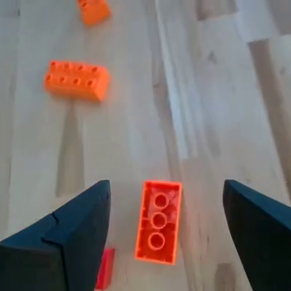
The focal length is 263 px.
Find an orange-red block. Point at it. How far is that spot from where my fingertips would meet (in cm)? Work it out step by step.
Where the fingertips would meet: pixel (169, 190), depth ≈ 10.9 cm
Orange-red block: pixel (158, 221), depth ≈ 21.4 cm
Forward = object depth - fingertip depth = 21.4 - 10.9 = 10.5 cm
Right of the fingertips ≈ 0.1 cm
Down from the fingertips ≈ 4.3 cm
Total distance = √(forward² + right² + down²) = √(10.5² + 0.1² + 4.3²) = 11.3 cm
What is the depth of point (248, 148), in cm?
23.6
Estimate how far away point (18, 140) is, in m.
0.28
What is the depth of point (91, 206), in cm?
7.9
